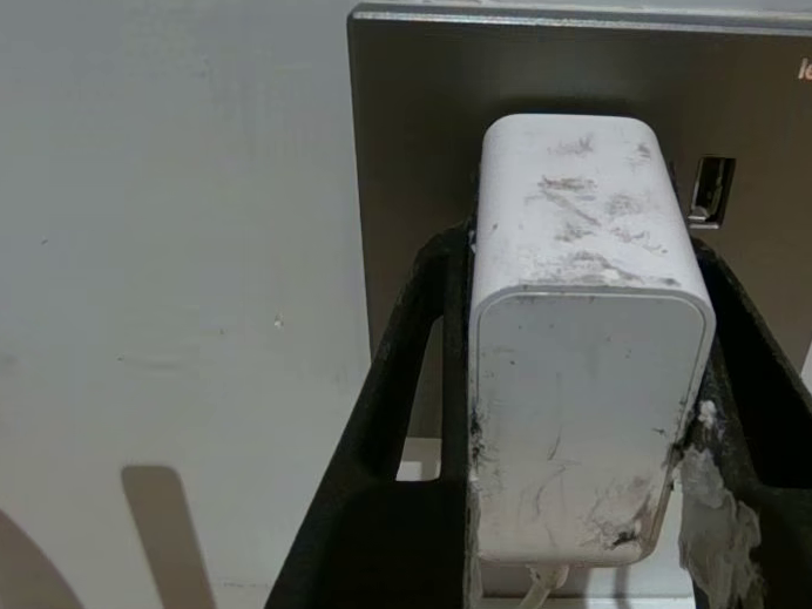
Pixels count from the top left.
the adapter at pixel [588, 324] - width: 3.1 cm.
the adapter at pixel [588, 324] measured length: 7.0 cm.
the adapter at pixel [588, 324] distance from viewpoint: 9.6 cm.
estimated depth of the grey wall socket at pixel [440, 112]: 12.3 cm.
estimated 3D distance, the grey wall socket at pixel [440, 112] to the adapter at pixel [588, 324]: 4.7 cm.
